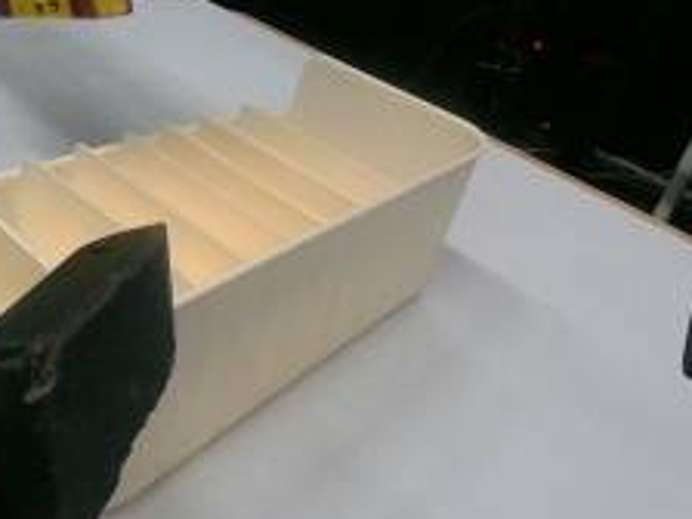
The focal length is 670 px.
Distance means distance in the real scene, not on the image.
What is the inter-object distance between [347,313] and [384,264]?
0.085 feet

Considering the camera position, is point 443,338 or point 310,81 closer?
point 443,338

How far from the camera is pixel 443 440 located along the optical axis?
11.16 inches

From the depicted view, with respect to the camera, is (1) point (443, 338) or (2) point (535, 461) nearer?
(2) point (535, 461)

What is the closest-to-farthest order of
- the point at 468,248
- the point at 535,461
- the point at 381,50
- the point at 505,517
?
the point at 505,517
the point at 535,461
the point at 468,248
the point at 381,50

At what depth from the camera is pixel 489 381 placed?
1.044 ft

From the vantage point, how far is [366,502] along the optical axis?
25.2cm

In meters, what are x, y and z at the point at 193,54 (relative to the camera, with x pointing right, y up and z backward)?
(-0.133, 0.179, -0.581)

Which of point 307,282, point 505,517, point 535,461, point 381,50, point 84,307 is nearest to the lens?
point 84,307

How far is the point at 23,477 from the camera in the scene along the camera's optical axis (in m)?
0.066

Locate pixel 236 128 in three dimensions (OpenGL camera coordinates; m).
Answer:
(-0.060, 0.072, -0.367)

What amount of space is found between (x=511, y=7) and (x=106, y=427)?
2.288 metres

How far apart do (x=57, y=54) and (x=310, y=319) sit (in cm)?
38.5

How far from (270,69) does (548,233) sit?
288 millimetres

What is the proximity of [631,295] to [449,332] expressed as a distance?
137 mm

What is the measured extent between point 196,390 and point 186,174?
0.359ft

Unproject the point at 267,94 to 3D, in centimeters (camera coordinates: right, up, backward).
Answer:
(-6.4, 13.5, -54.4)

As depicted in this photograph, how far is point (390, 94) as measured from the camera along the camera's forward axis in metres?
0.344

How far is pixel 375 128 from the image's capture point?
0.355 metres

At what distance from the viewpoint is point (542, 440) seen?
11.59 inches

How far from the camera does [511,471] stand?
0.276 m

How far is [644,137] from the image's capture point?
2.133 meters

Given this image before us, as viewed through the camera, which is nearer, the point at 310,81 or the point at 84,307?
the point at 84,307
